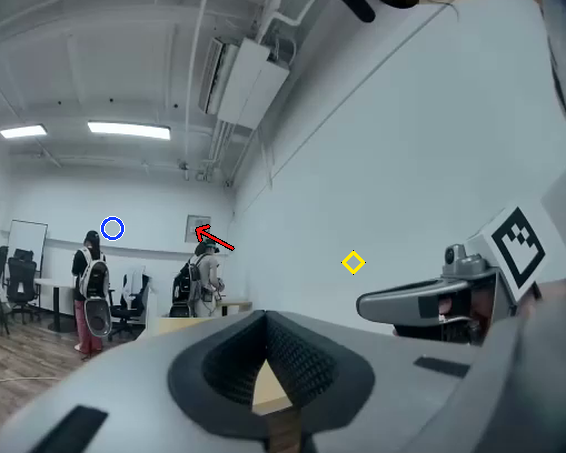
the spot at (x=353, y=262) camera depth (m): 0.91
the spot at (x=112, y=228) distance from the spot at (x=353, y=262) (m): 3.80
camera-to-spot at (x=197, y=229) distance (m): 3.11
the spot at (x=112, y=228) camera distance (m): 2.25
